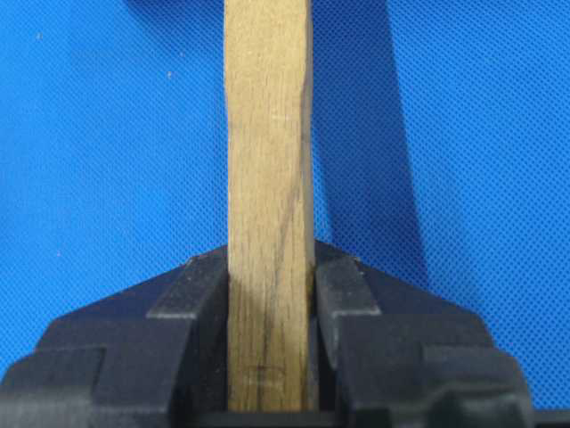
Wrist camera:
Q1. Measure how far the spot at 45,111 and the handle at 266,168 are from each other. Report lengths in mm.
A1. Roughly 96 mm

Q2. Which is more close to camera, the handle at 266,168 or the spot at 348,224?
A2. The handle at 266,168

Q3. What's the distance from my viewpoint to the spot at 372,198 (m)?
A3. Roughly 0.159 m

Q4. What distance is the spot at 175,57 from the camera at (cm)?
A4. Roughly 17.5 cm

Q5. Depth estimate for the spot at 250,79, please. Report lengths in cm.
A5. Roughly 11.8 cm

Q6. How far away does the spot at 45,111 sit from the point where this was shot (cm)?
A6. Roughly 17.8 cm

